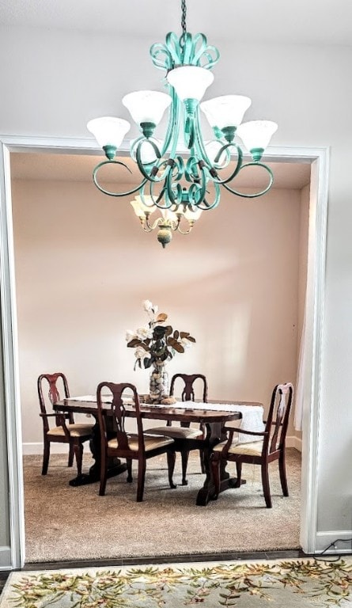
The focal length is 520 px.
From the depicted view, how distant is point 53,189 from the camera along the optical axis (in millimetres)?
5637

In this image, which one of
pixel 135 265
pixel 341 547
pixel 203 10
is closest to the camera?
pixel 203 10

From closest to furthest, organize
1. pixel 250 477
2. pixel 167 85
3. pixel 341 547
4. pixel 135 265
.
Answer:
pixel 167 85
pixel 341 547
pixel 250 477
pixel 135 265

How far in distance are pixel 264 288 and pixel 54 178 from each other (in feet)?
8.47

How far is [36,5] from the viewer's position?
8.79 feet

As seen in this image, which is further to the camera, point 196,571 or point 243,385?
point 243,385

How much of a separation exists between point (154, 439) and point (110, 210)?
258cm

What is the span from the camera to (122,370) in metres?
5.73

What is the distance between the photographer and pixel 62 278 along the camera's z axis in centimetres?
567

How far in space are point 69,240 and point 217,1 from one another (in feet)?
11.3

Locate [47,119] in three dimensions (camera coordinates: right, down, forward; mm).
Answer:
(-724, -1039, 2959)

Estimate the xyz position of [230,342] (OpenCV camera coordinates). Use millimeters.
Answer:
(609, 428, 5844)

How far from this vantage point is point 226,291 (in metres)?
5.85

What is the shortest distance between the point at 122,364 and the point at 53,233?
1.61 meters

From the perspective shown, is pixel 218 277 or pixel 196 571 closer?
pixel 196 571

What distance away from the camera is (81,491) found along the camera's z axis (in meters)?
4.40

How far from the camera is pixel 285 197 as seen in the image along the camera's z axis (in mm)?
5871

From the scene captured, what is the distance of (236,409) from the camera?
13.9ft

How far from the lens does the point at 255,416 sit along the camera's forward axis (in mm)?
4230

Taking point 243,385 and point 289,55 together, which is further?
point 243,385

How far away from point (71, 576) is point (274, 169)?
12.6 feet

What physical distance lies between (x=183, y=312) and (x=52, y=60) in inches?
130

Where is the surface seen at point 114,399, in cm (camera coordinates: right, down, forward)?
(-49, 75, 413)
